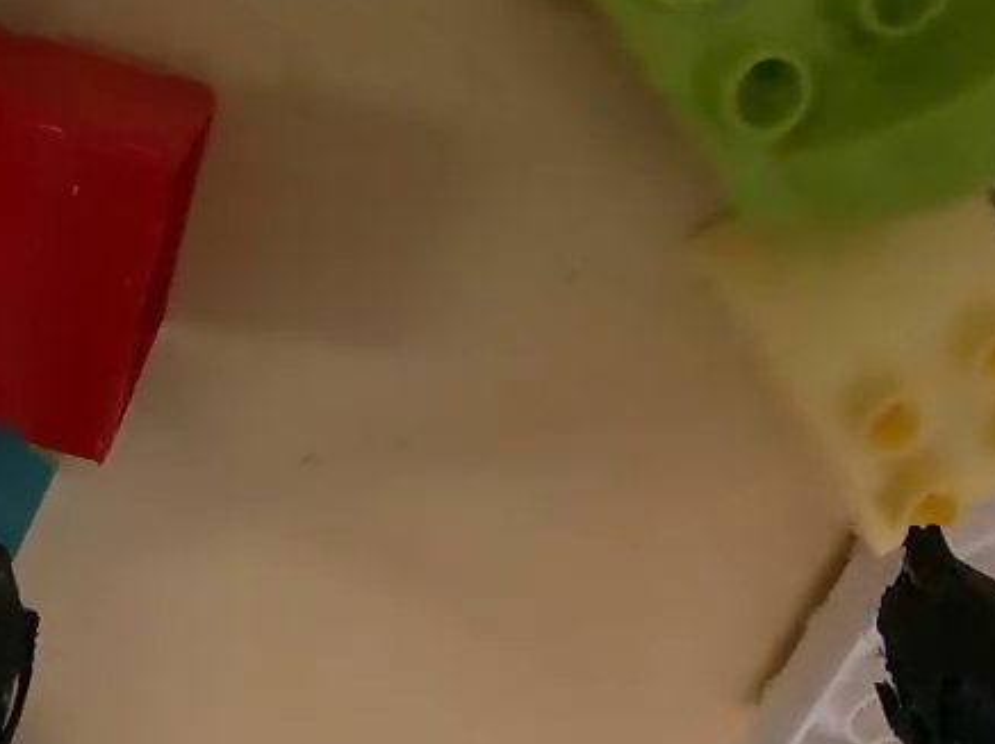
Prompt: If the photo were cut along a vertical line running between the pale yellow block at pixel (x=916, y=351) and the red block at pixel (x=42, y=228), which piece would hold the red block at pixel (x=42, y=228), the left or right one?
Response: Left.

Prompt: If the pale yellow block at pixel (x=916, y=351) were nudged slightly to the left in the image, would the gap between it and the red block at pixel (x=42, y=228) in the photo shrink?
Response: Yes.

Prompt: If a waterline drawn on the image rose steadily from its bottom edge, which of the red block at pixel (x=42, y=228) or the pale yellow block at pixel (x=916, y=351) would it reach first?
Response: The pale yellow block.

